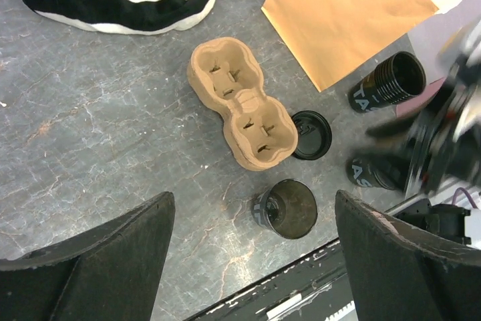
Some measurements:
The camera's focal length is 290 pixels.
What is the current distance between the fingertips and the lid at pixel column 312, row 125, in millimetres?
approx 424 millimetres
